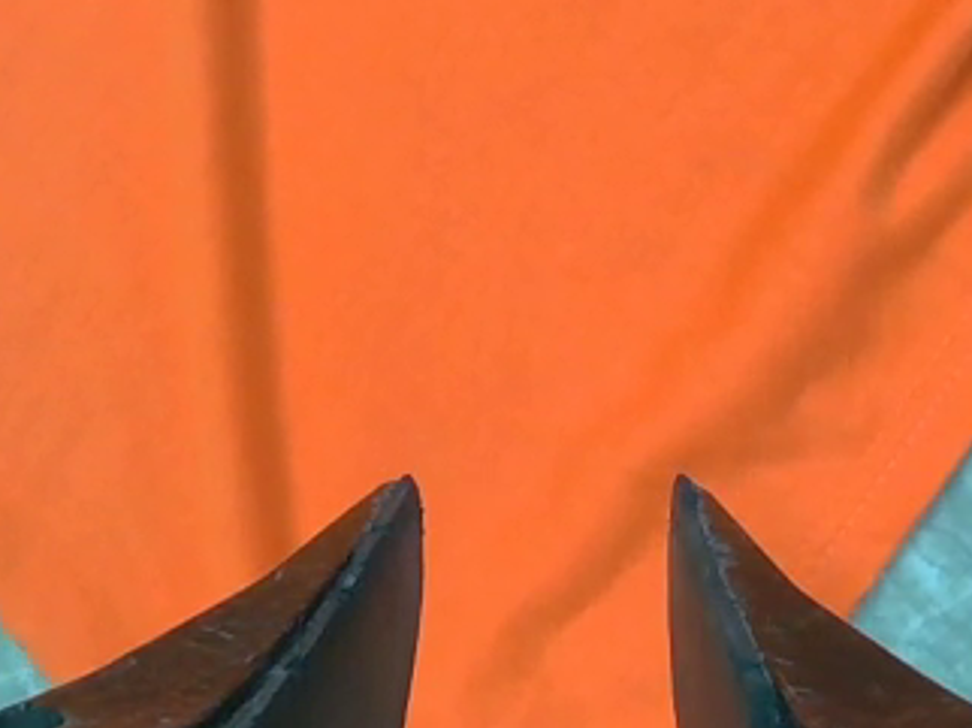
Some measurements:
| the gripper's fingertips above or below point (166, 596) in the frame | above |
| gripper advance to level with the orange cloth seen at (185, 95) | 148mm |
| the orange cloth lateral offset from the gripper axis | 90mm to the left |
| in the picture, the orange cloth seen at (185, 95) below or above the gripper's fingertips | above |
